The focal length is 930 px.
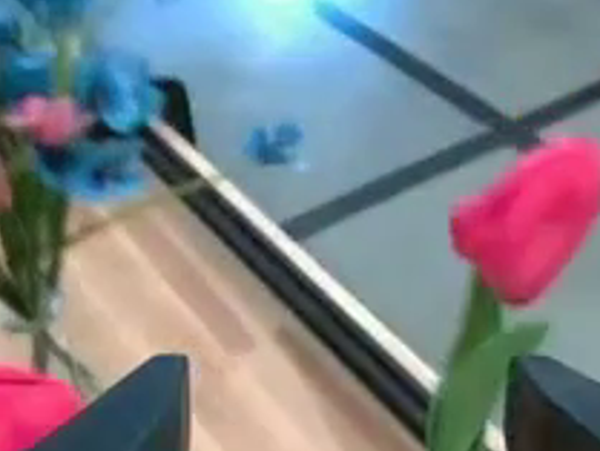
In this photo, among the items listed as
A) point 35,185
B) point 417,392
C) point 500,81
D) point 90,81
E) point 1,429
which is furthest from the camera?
point 500,81

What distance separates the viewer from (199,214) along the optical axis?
0.719 m

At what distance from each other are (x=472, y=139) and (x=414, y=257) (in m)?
0.430

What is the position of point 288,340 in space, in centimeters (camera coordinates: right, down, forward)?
(-0.8, 7.6, 61.5)

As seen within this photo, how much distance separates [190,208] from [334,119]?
1.596 m

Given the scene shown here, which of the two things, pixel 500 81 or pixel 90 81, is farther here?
pixel 500 81

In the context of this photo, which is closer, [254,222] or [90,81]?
[90,81]

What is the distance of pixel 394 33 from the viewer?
258.4 centimetres

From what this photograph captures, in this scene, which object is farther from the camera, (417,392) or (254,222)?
(254,222)

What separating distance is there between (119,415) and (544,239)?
157 mm

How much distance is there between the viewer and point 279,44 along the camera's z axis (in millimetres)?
2585

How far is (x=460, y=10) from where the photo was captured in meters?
2.657

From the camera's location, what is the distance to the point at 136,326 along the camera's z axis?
633 mm

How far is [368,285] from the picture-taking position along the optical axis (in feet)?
6.059

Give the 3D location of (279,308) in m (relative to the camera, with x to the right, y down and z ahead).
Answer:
(-0.014, 0.057, 0.638)

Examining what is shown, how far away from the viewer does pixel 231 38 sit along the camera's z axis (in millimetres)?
2637

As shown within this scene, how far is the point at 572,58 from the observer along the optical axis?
241.5 centimetres

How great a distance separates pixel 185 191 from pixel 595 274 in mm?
1280

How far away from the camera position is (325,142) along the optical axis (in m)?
2.225

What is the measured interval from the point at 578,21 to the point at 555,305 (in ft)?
3.595

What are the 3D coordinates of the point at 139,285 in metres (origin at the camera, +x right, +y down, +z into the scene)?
(-0.115, 0.043, 0.666)

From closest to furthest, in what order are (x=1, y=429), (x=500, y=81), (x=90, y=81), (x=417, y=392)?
(x=1, y=429) < (x=90, y=81) < (x=417, y=392) < (x=500, y=81)

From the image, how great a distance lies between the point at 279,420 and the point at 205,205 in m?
0.211
